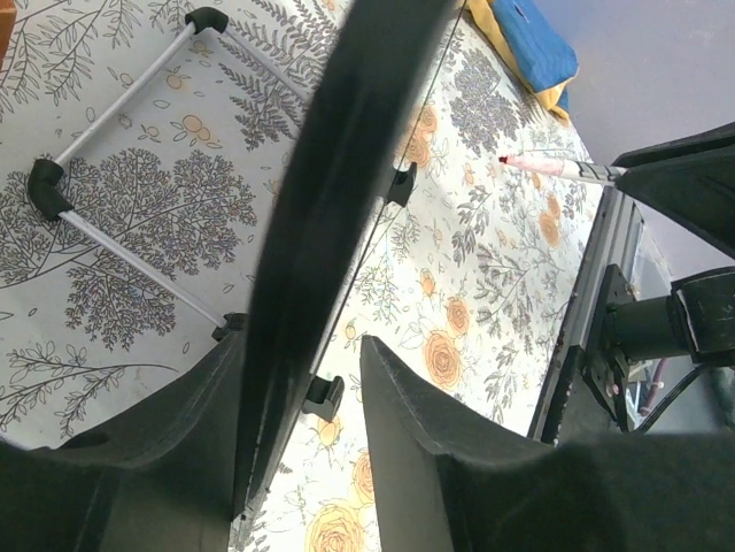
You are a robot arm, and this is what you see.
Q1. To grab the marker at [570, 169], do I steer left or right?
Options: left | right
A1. right

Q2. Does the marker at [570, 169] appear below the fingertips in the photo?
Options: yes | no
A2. no

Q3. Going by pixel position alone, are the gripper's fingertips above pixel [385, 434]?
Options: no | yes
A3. yes

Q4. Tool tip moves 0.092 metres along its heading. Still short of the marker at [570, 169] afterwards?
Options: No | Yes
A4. Yes

